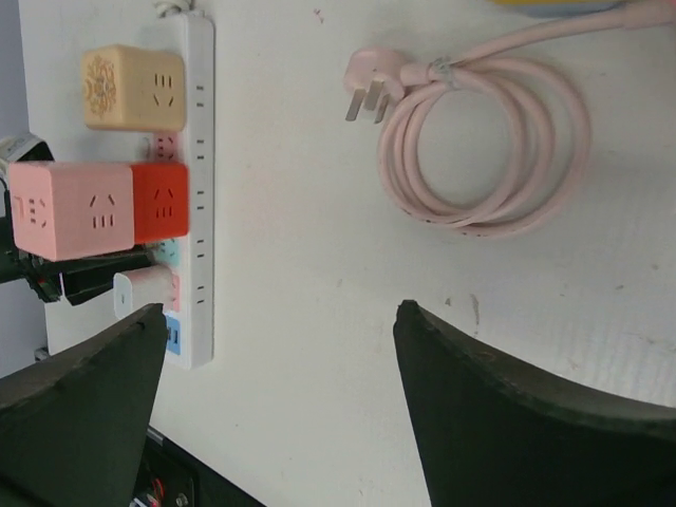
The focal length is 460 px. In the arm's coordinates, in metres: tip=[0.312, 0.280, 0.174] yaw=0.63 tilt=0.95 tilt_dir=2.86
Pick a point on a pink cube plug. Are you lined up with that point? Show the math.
Pink cube plug: pixel (73, 198)
Spot straight below the gripper: (461, 243)
Gap right in the image ≈ -0.203 m
Gap up in the image ≈ 0.025 m
Image right, in the arm's axes = (cos(yaw), sin(yaw)) = (cos(0.63), sin(0.63)) = (0.808, 0.589)
Image up, in the arm's axes = (-sin(yaw), cos(yaw)) = (-0.589, 0.808)
Move = gap right × image right + gap up × image up = -0.203 × (0.808, 0.589) + 0.025 × (-0.589, 0.808) = (-0.179, -0.099) m
Target = tip + move = (0.312, 0.280) + (-0.179, -0.099) = (0.133, 0.181) m
Length of the move = √((-0.179)² + (-0.099)²) = 0.205 m
Lined up (within 0.02 m)? 0.205 ≥ 0.02, so no
